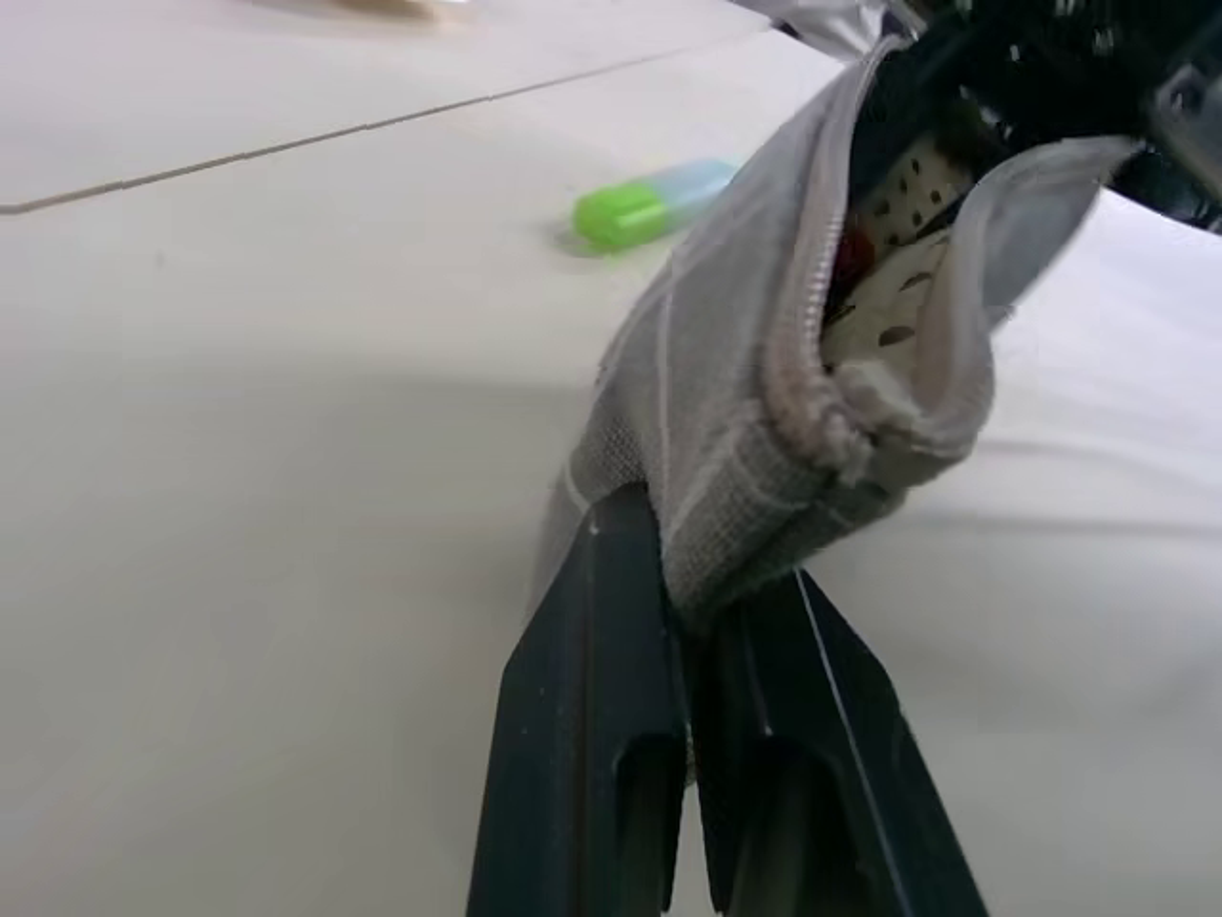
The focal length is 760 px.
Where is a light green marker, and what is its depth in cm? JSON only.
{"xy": [650, 201], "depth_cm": 29.9}
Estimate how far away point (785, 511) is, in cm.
6.1
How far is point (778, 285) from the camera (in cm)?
7.0
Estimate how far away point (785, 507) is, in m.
0.061
